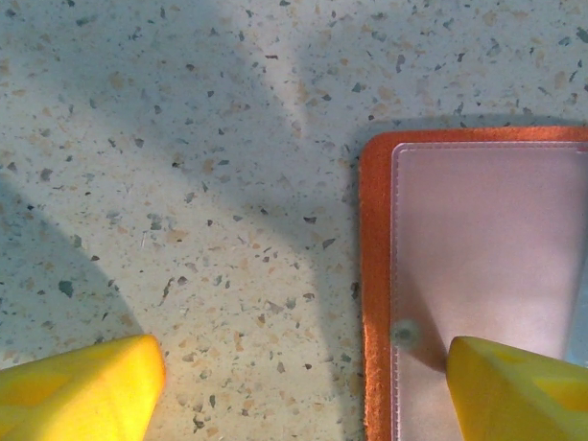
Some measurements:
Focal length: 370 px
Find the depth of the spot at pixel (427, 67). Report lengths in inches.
4.0 in

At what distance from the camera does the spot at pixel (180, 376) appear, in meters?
0.094 m

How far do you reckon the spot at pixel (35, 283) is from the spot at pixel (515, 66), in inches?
5.5 in

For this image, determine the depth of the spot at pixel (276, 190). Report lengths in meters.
0.097 m

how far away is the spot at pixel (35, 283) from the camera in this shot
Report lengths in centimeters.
9.2 cm

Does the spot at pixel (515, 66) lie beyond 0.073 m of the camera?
yes

